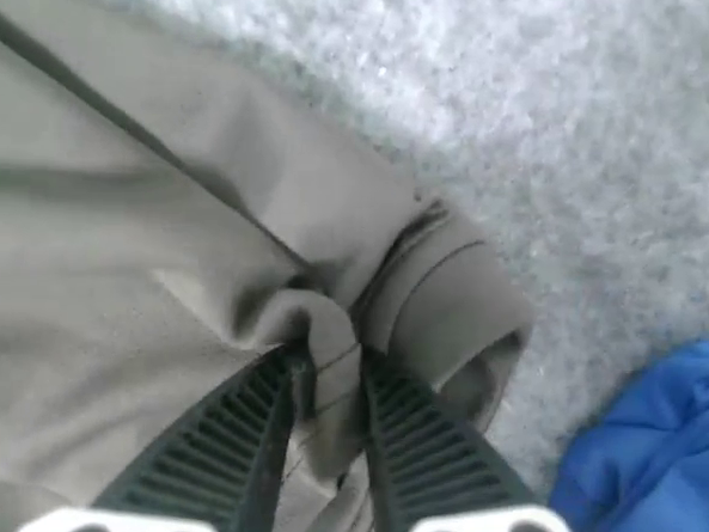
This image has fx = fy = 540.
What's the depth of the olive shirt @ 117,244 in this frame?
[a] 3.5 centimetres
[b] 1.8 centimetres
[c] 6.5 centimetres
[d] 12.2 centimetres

d

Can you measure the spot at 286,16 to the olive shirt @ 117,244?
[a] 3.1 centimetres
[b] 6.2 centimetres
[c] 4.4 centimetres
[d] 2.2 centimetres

b

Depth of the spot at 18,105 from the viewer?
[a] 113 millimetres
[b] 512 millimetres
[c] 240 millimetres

a

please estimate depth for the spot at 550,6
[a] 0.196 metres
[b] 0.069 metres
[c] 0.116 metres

c

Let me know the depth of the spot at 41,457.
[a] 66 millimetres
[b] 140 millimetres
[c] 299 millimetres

b

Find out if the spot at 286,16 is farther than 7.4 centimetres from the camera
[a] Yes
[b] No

a

